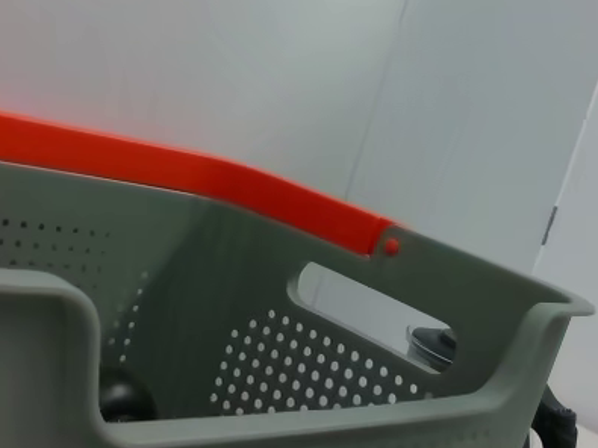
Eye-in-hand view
From where the picture was taken, the spot at pixel (200,186) is about 53.6 cm away.
Comparing the spot at pixel (544,188) and the spot at pixel (97,153), the smaller distance from the camera belongs to the spot at pixel (97,153).
Looking through the camera, the spot at pixel (589,308) is about 38.3 cm away.
